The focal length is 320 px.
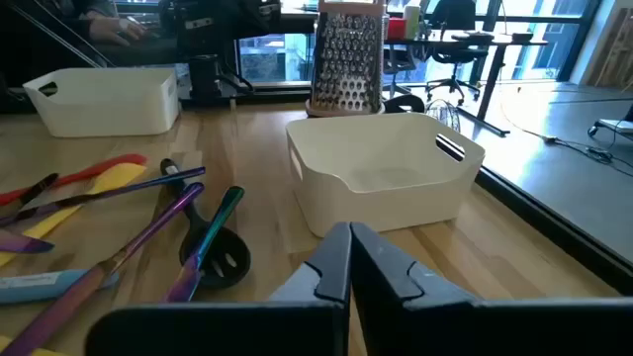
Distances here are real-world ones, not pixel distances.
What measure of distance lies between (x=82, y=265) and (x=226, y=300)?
0.139 meters

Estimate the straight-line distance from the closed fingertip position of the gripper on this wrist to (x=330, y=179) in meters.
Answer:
0.172

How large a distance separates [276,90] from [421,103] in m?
0.325

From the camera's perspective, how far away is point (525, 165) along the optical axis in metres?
2.426

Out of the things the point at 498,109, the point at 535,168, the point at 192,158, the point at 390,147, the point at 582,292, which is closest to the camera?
the point at 582,292

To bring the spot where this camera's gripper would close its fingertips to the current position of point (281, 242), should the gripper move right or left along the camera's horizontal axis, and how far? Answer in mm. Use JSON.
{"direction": "left", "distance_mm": 51}

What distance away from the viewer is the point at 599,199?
6.705 ft

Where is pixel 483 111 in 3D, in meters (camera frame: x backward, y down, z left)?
(-3.144, -0.659, -1.591)

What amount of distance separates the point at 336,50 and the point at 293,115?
0.507 feet

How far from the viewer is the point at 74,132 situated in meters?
0.505

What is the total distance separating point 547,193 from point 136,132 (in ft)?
7.868

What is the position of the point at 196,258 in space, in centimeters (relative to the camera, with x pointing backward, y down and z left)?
(-25.9, 6.6, 10.3)

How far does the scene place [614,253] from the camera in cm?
29.0

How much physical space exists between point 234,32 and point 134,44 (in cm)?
59.1

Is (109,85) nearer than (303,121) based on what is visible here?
No

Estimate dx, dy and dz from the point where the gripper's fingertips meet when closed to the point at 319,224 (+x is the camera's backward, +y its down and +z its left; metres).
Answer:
(-0.205, 0.028, 0.013)

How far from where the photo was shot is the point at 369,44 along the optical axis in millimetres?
554

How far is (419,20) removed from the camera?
233.3cm

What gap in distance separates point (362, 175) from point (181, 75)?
55.6 cm

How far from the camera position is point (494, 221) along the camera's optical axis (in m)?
0.356

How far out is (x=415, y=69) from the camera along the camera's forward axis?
3439 mm

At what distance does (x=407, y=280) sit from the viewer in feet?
0.213

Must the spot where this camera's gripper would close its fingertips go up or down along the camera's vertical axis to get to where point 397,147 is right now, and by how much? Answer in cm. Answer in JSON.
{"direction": "up", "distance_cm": 5.7}

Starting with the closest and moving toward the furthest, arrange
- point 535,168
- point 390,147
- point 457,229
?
point 457,229 < point 390,147 < point 535,168

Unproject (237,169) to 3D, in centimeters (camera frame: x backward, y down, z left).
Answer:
(-44.4, -1.1, 11.8)

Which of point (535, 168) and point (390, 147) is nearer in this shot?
point (390, 147)

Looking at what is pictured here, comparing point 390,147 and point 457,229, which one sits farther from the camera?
point 390,147
